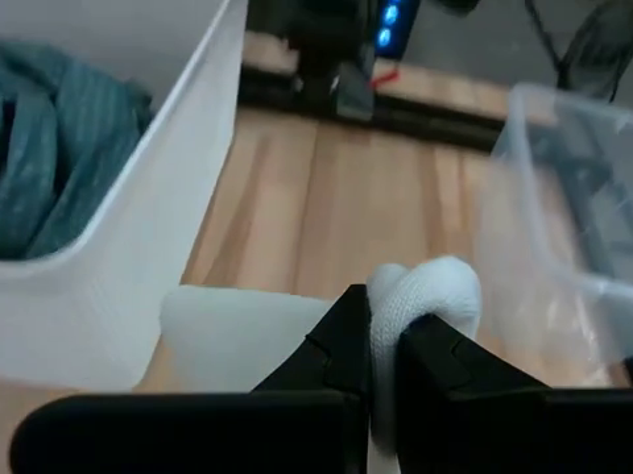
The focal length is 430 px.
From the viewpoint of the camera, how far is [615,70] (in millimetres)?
2164

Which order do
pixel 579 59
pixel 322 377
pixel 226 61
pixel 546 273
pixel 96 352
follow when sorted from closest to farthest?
pixel 322 377
pixel 96 352
pixel 546 273
pixel 226 61
pixel 579 59

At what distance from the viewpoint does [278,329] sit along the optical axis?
0.412ft

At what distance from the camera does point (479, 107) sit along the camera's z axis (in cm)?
66.4

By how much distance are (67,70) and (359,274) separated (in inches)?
11.84

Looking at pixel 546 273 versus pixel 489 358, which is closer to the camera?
pixel 489 358

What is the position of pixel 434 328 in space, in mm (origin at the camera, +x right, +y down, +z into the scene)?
(22, 17, 79)

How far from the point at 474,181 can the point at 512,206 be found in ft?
0.608

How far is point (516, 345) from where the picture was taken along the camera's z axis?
423 millimetres

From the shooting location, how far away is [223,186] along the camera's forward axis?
0.494 meters

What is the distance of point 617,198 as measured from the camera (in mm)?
487

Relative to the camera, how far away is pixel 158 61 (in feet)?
1.517

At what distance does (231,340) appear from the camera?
5.04 inches

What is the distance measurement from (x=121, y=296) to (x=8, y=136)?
0.097m

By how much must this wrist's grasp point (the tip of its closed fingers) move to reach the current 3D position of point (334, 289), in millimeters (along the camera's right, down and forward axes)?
(2, 34, 324)

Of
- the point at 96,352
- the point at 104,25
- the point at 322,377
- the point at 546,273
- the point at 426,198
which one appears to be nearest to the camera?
the point at 322,377

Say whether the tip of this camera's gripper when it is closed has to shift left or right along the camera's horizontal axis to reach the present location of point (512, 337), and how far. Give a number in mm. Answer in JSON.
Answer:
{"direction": "right", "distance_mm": 185}

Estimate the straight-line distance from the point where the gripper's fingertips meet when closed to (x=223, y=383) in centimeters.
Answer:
5.5

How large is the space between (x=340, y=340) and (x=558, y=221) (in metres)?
0.566

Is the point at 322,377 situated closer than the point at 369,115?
Yes

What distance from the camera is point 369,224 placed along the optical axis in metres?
0.491

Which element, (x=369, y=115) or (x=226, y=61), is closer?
(x=226, y=61)

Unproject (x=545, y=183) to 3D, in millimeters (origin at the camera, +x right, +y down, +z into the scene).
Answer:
(324, -75, 585)

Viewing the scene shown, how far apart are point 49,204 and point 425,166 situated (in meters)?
0.448

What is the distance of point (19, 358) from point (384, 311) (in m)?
0.278

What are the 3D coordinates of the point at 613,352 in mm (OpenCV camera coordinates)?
(285, 111, 392)

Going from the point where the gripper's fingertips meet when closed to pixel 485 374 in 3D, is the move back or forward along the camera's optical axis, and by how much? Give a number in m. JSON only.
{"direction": "back", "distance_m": 0.047}
